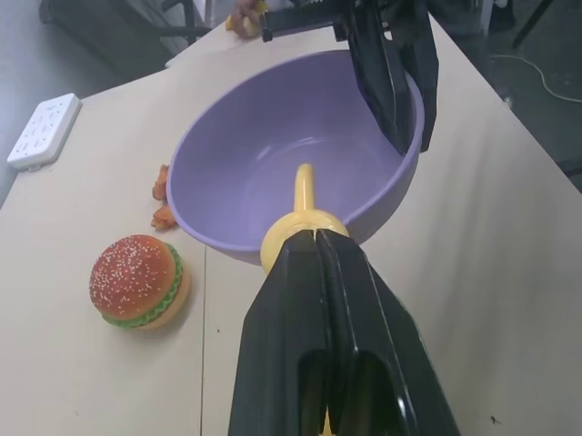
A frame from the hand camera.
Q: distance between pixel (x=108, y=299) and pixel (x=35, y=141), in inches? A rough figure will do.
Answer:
20
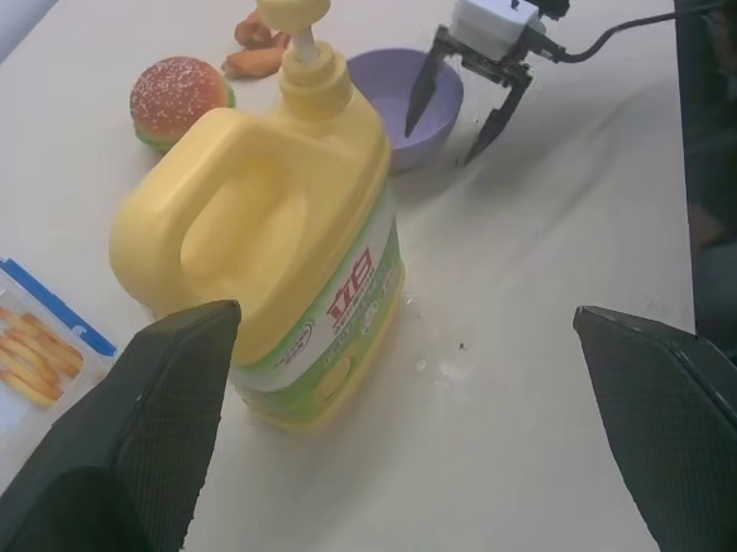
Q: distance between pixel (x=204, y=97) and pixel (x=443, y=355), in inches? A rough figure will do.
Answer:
12
